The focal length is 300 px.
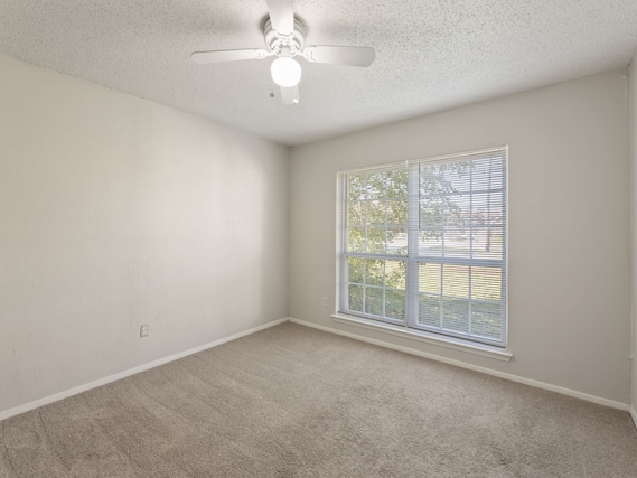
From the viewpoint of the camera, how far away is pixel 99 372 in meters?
2.67

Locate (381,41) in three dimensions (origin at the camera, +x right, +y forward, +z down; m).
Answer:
(0.41, 1.97, -1.29)

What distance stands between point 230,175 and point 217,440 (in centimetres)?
272

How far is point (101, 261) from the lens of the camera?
106 inches

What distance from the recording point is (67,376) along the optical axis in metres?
2.50

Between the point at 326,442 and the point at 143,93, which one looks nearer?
the point at 326,442

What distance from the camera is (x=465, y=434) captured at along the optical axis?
1945 mm

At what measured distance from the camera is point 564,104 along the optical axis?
7.80ft

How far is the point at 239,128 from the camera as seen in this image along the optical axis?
368 centimetres

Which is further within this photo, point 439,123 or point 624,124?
point 439,123

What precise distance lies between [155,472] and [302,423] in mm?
879

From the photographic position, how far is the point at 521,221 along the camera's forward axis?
259 cm

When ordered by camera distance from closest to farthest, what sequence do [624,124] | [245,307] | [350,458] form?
[350,458] → [624,124] → [245,307]

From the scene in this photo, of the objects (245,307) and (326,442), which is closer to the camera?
(326,442)

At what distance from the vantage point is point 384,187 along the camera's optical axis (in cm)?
358

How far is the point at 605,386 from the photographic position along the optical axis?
222 centimetres

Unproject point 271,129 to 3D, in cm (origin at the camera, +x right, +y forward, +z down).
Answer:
(-55, 367, -132)

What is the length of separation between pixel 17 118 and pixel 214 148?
62.7 inches

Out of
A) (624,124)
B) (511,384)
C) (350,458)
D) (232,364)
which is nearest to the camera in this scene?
(350,458)

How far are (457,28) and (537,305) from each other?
2211 millimetres

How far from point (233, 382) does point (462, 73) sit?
315 centimetres

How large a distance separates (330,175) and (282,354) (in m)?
2.25

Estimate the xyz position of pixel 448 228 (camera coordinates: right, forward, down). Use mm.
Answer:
(1333, 3064, -104)
